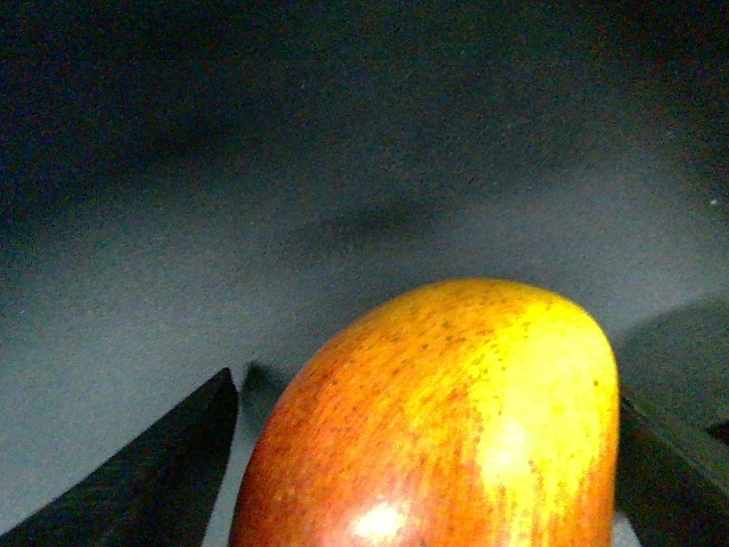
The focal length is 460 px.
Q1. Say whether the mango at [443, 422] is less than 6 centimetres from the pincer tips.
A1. Yes

